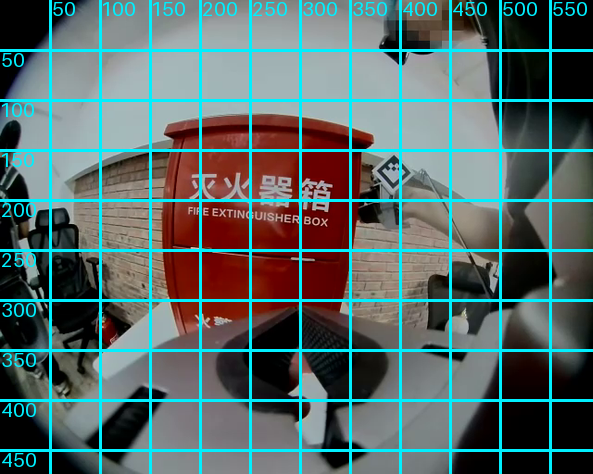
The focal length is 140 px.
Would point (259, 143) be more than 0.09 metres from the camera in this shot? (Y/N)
Y.
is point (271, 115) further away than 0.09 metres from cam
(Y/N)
Y.
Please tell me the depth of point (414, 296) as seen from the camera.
0.789 metres.
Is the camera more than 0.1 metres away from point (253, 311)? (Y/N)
Y.
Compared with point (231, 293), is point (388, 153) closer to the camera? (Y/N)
N.
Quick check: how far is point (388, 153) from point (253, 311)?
0.725 metres.
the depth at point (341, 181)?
0.198 metres.
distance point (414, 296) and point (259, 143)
1.232 metres.
